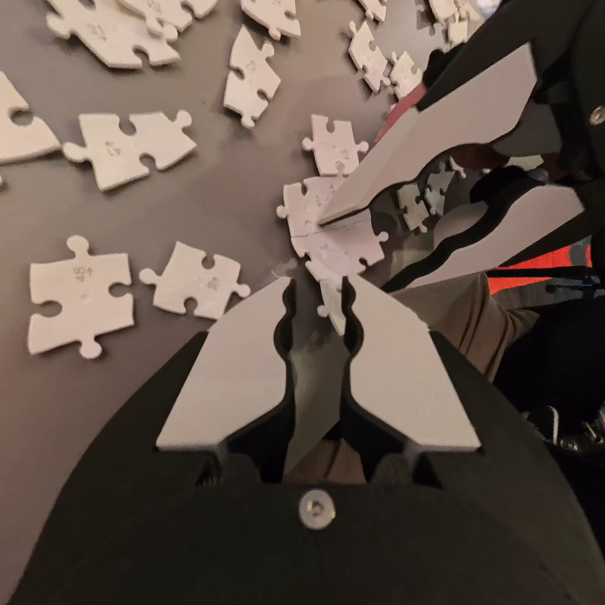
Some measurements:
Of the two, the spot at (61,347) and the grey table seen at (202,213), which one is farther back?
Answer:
grey table seen at (202,213)
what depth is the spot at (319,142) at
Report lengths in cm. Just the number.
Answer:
16.1
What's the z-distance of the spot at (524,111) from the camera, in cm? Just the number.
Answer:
12.5
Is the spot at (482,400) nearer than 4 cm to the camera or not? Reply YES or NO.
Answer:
NO
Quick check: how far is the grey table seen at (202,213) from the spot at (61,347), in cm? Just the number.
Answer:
6.9
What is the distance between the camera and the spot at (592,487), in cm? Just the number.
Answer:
18.2
